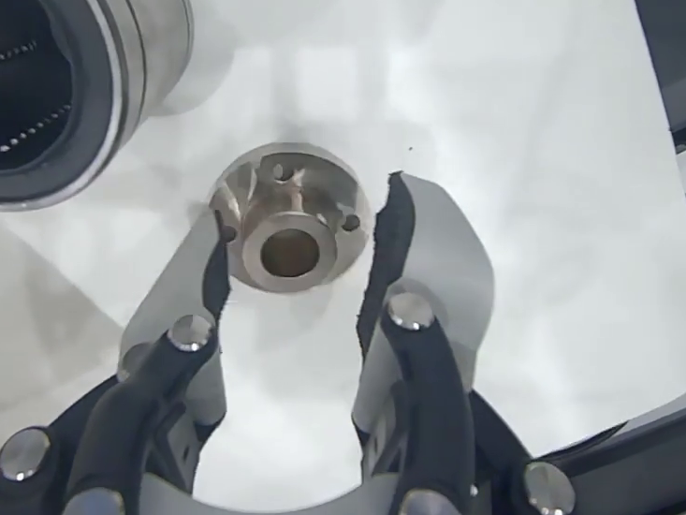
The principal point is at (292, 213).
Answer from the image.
**From the gripper camera's point of view, where exactly is the flanged bushing? Please answer with x, y, z in inches using the axes x right, y down, z forward.**
(0.1, -0.1, 4.9)

